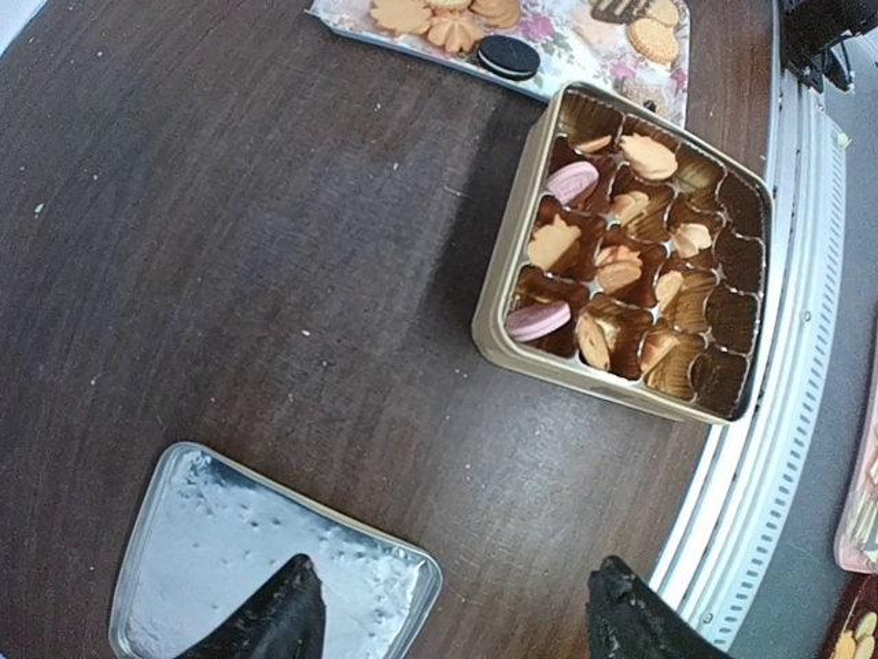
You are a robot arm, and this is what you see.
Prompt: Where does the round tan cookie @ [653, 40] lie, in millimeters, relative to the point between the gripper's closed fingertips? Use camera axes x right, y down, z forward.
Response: [177, -318, 225]

